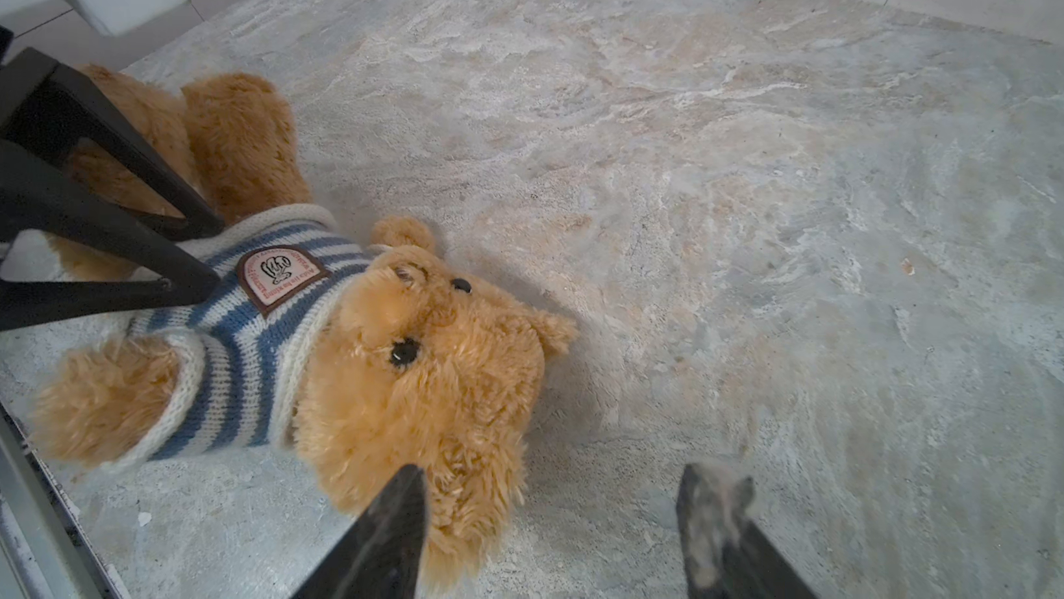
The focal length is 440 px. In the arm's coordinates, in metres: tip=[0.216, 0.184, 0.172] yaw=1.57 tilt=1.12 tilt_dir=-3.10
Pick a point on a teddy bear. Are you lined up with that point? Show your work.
Teddy bear: pixel (361, 356)
Going straight down, the gripper lands at: (569, 552)
Gap right in the picture ≈ -0.081 m
Gap up in the picture ≈ 0.059 m
Picture right, in the arm's axes = (cos(yaw), sin(yaw)) = (cos(1.57), sin(1.57)) = (0.001, 1.000)
Picture up, in the arm's axes = (-sin(yaw), cos(yaw)) = (-1.000, 0.001)
Move = gap right * picture right + gap up * picture up = -0.081 * (0.001, 1.000) + 0.059 * (-1.000, 0.001) = (-0.059, -0.081) m
Goal = tip + move = (0.216, 0.184) + (-0.059, -0.081) = (0.157, 0.103) m
Distance to move = sqrt((-0.059)^2 + (-0.081)^2) = 0.100 m
Lined up (within 0.02 m)? 0.100 >= 0.02, so no
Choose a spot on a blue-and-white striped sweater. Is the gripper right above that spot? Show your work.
Blue-and-white striped sweater: pixel (239, 348)
Going straight down, the gripper lands at: (569, 552)
Gap right in the picture ≈ -0.134 m
Gap up in the picture ≈ 0.064 m
Picture right, in the arm's axes = (cos(yaw), sin(yaw)) = (cos(1.57), sin(1.57)) = (0.001, 1.000)
Picture up, in the arm's axes = (-sin(yaw), cos(yaw)) = (-1.000, 0.001)
Move = gap right * picture right + gap up * picture up = -0.134 * (0.001, 1.000) + 0.064 * (-1.000, 0.001) = (-0.064, -0.134) m
Goal = tip + move = (0.216, 0.184) + (-0.064, -0.134) = (0.152, 0.050) m
Distance to move = sqrt((-0.064)^2 + (-0.134)^2) = 0.148 m
Lined up (within 0.02 m)? 0.148 >= 0.02, so no
